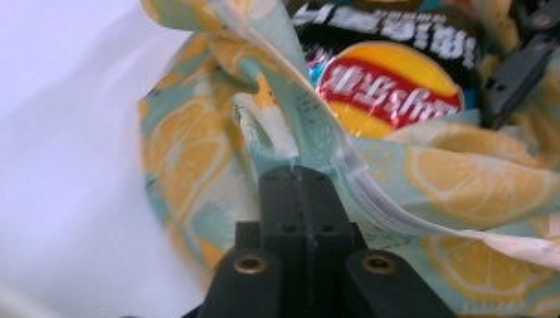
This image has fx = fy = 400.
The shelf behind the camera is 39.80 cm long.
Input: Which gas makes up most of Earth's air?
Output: Nitrogen
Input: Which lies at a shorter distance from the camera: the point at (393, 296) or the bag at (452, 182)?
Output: the point at (393, 296)
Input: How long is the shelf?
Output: 39.80 cm
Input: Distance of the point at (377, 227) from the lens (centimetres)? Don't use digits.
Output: twelve centimetres
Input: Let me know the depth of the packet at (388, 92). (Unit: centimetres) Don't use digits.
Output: seventeen centimetres
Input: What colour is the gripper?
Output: The gripper is black.
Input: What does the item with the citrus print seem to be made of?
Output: Thin fabric
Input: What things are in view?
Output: Patterned fabric bag, shiny packet, black grippers, white surface
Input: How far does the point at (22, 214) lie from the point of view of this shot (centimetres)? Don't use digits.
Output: sixteen centimetres
